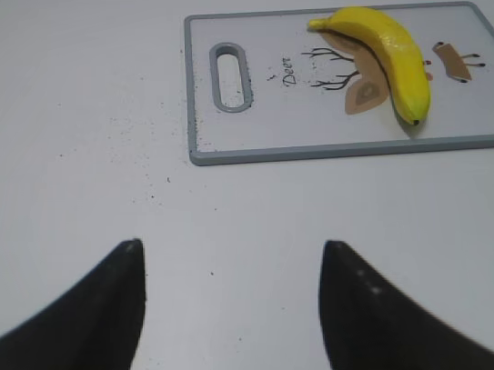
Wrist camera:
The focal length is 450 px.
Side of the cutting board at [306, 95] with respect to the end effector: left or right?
right
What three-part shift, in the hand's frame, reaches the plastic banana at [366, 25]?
0.148 meters to the right, 0.035 meters up, 0.403 meters forward
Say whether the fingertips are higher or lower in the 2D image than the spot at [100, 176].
lower
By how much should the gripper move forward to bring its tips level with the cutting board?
approximately 0.350 meters
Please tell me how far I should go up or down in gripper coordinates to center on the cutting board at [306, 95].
0.031 meters down
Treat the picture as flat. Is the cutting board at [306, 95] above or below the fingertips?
above
